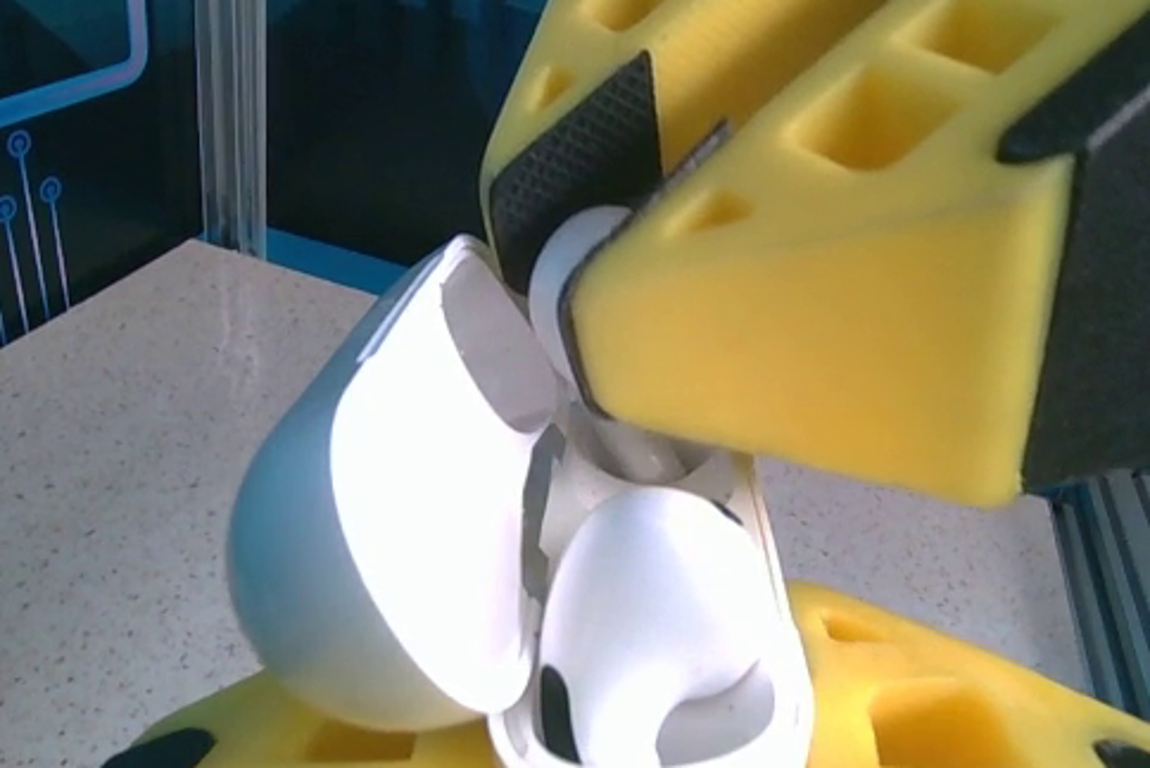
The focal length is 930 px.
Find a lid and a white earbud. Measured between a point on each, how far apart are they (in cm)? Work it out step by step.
Lid: at (450, 403), depth ≈ 7.0 cm
White earbud: at (661, 600), depth ≈ 6.0 cm
Difference across the image ≈ 1.9 cm
Depth difference = 7.0 - 6.0 = 1.0 cm
Distance = √(difference across the image² + depth difference²) = √(1.9² + 1.0²) = 2.1 cm
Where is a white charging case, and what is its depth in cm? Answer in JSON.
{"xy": [376, 559], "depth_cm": 5.0}
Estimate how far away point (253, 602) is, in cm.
5.3
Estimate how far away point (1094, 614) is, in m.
0.57
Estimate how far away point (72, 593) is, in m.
0.45
